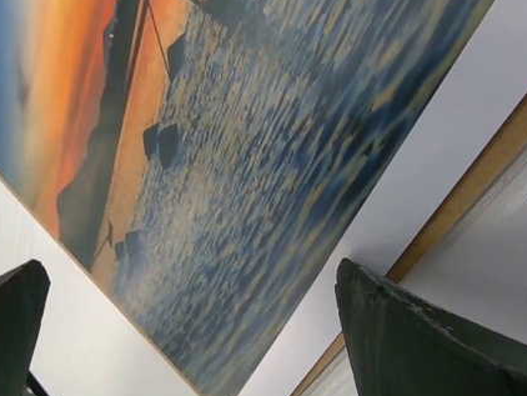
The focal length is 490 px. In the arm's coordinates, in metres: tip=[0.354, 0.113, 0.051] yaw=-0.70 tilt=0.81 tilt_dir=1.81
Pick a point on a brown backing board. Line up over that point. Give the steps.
Brown backing board: at (511, 143)
Where the gripper would land: (264, 229)
Error right in the image: about 0.069 m
Error up in the image: about 0.047 m
Image right, in the arm's axes = (cos(yaw), sin(yaw)) = (cos(-0.70), sin(-0.70)) = (0.765, -0.644)
Image up, in the arm's axes = (-sin(yaw), cos(yaw)) = (0.644, 0.765)
Move = error right * image right + error up * image up = 0.069 * (0.765, -0.644) + 0.047 * (0.644, 0.765) = (0.083, -0.008) m
Target = tip + move = (0.354, 0.113) + (0.083, -0.008) = (0.437, 0.105) m
Length of the move = sqrt(0.083^2 + (-0.008)^2) = 0.083 m
Lined up already (within 0.02 m)? 0.083 >= 0.02, so no
